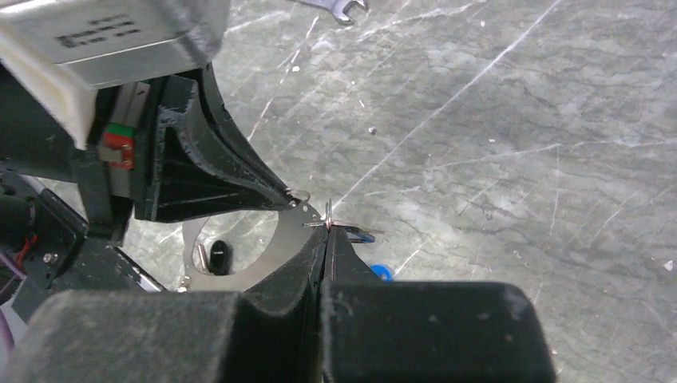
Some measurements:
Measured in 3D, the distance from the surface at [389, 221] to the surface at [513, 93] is 141 millimetres.
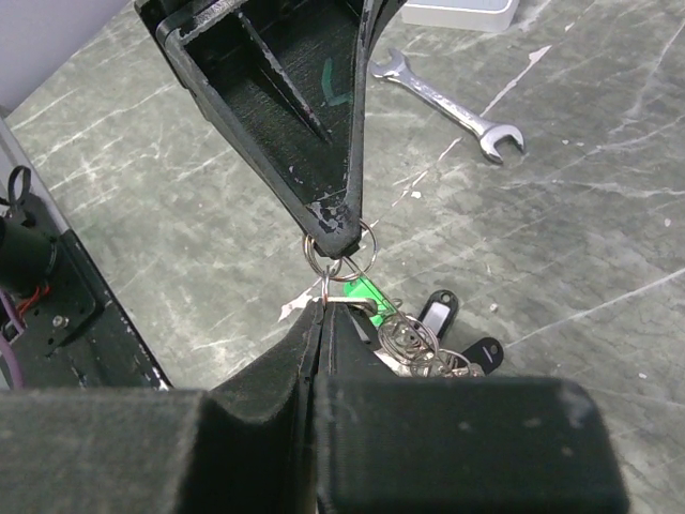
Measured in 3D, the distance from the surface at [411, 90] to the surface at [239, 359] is 280 millimetres.
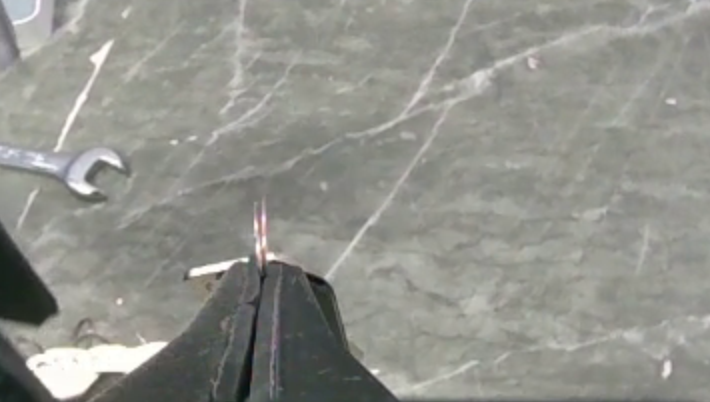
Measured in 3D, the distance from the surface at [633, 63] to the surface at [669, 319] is 155 millimetres.
